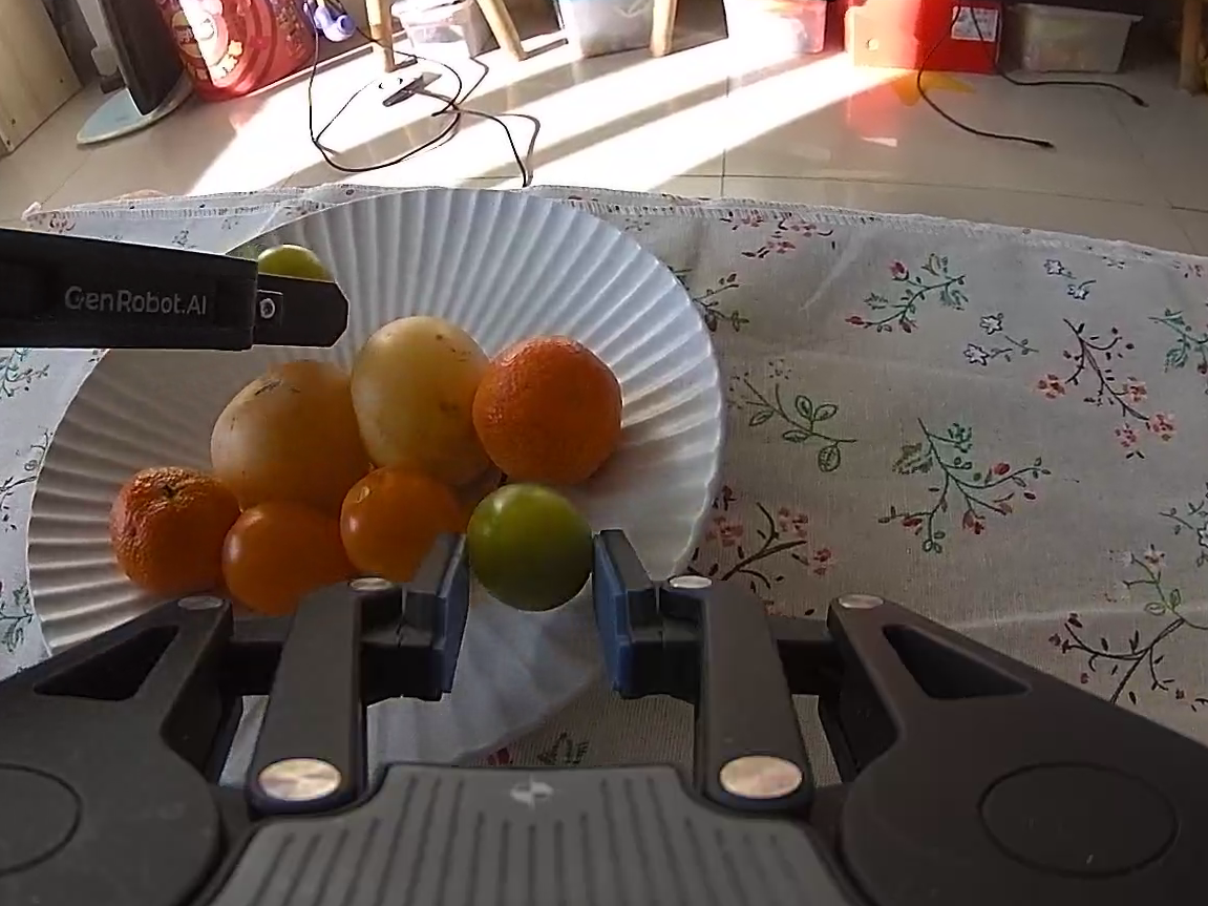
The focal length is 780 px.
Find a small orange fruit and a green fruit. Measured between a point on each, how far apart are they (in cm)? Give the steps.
Small orange fruit: at (549, 407), depth: about 18.9 cm
Green fruit: at (526, 535), depth: about 14.2 cm
Gap across the image: about 2.2 cm
Depth gap = 18.9 - 14.2 = 4.7 cm
Total distance = sqrt(gap across the image^2 + depth gap^2) = sqrt(2.2^2 + 4.7^2) = 5.2 cm
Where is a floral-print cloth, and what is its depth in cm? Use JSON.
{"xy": [1109, 460], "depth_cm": 19.5}
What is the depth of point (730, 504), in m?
0.22
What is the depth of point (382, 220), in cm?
28.3
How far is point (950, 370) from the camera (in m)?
0.23
